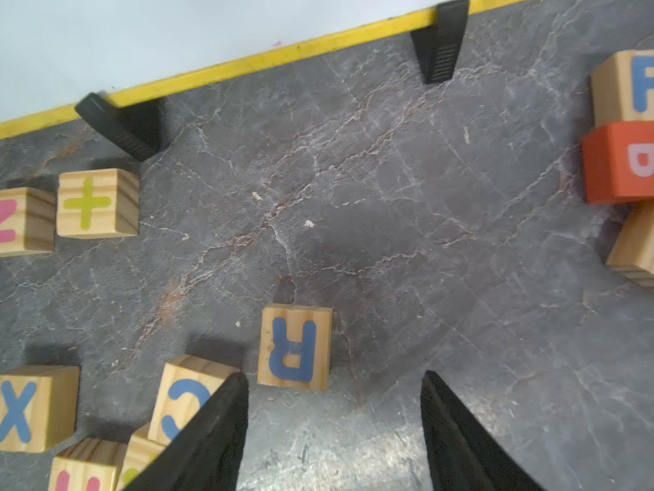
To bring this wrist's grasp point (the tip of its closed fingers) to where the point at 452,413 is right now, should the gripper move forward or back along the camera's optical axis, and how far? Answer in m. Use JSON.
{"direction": "back", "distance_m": 0.024}

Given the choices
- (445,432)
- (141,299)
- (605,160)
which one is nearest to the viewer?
(445,432)

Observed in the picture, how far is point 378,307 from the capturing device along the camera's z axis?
0.13 meters

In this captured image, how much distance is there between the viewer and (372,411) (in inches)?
4.97

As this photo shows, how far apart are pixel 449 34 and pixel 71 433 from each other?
24.5 cm

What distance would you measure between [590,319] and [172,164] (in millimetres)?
212

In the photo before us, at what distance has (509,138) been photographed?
0.13 m

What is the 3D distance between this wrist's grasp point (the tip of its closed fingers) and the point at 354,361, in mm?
34

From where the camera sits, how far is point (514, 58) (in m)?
0.13

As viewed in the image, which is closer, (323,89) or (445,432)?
(445,432)

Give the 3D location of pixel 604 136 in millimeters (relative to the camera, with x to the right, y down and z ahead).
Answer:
(119, -43, 113)

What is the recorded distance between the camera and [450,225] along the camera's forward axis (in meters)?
0.13

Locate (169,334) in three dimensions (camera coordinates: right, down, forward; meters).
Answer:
(-0.078, 0.041, 0.139)

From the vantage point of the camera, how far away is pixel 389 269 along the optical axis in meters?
0.13

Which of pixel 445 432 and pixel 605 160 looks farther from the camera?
pixel 605 160

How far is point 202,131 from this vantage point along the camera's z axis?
0.15 meters

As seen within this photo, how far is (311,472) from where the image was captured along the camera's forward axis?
0.13m

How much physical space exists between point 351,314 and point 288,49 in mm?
116

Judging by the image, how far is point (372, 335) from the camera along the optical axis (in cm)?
12.9

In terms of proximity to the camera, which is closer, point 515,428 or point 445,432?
point 445,432

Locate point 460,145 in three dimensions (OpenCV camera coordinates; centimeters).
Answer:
(6.5, -4.6, 13.2)

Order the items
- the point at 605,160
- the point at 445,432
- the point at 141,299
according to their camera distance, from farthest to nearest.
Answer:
the point at 141,299, the point at 605,160, the point at 445,432

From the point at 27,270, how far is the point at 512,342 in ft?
0.81

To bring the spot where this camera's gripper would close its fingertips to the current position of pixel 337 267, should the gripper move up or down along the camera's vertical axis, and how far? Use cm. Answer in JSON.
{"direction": "up", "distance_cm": 3.8}

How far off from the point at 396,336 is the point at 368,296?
0.02 meters

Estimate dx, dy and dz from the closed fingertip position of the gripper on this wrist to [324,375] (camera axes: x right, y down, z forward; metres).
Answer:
(-0.004, 0.002, 0.020)

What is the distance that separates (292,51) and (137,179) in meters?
0.10
